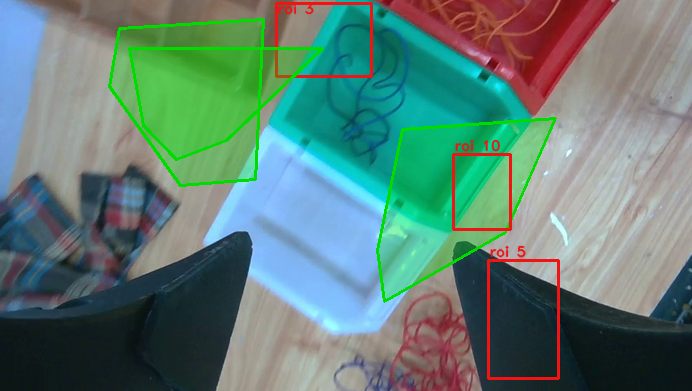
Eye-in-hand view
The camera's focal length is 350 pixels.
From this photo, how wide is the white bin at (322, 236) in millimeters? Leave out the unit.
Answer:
119
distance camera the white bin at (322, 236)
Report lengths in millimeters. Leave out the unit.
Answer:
373
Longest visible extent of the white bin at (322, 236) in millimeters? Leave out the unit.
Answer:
182
